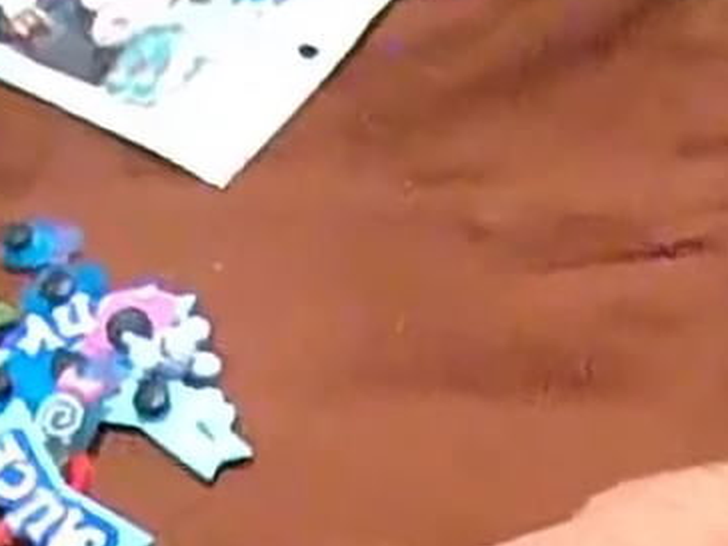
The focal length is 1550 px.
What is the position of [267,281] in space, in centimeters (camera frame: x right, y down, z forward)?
(-2.9, 0.2, 46.6)

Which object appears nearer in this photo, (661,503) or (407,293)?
(661,503)

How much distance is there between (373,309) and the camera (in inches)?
17.97

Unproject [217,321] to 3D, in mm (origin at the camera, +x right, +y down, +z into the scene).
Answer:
(-42, 14, 454)

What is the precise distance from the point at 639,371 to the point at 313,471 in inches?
3.70

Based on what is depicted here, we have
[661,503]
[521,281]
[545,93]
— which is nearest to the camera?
[661,503]

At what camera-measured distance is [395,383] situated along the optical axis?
0.44 m

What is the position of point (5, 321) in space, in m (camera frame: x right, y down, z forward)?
(-0.104, 0.014, 0.463)

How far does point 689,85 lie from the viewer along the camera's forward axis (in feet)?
1.62

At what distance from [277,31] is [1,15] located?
0.336 feet

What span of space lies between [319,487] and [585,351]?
0.08 meters

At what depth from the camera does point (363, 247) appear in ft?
1.56

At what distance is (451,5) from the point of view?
536mm

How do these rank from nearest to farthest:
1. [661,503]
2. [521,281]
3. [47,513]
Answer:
[661,503] < [47,513] < [521,281]

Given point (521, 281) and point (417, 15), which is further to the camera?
point (417, 15)

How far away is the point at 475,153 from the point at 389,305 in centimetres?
6.7

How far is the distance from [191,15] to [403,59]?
75 millimetres

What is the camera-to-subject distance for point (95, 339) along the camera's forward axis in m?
0.45

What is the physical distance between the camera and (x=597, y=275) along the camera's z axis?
0.45m

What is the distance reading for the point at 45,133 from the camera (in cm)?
53.3

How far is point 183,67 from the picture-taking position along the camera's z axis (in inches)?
20.64

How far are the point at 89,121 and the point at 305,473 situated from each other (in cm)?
16.9

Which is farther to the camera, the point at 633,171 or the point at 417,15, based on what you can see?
the point at 417,15
